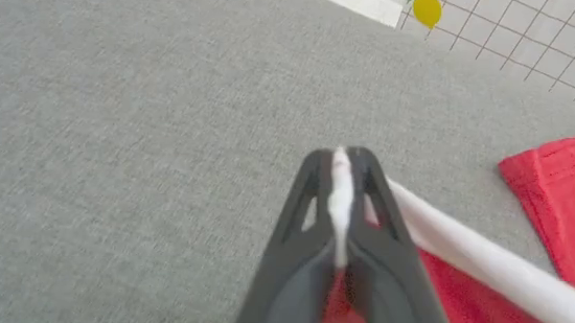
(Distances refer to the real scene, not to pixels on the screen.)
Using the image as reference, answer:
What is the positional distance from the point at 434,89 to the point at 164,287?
22.6 centimetres

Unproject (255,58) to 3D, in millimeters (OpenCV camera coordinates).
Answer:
(-21, -65, 320)

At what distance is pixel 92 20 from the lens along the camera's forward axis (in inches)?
12.32

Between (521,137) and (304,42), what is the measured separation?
16.0 cm

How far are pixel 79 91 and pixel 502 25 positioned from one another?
0.778m

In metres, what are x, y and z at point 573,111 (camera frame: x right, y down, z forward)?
(0.223, -0.039, 0.388)

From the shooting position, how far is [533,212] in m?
0.282

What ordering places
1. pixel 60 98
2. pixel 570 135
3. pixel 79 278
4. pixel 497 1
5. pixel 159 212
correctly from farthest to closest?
pixel 497 1 → pixel 570 135 → pixel 60 98 → pixel 159 212 → pixel 79 278

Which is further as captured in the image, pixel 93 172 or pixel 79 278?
pixel 93 172

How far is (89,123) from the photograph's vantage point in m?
0.256

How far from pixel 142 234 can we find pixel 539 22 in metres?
0.821

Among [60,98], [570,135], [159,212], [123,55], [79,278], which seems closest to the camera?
[79,278]

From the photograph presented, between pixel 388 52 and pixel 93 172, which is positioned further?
pixel 388 52

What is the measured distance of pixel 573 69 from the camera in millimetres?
862

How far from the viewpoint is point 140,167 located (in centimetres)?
24.4

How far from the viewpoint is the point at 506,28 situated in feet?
2.808

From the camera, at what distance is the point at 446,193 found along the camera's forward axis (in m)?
0.279

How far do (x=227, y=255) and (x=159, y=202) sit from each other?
39 mm

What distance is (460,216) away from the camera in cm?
26.9

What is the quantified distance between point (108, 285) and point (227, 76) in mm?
141

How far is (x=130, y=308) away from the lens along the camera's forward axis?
20.1cm

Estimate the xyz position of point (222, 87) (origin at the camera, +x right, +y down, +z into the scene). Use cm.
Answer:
(-3.8, -4.3, 29.5)

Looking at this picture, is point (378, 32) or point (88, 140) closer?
point (88, 140)
